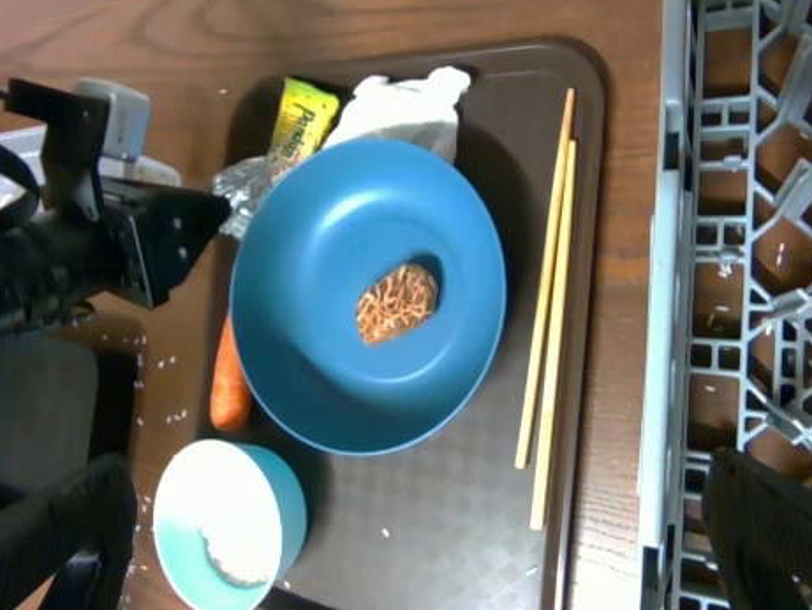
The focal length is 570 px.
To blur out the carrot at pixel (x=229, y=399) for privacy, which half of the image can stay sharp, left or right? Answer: right
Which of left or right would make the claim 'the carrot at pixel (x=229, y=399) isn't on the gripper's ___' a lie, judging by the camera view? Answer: left
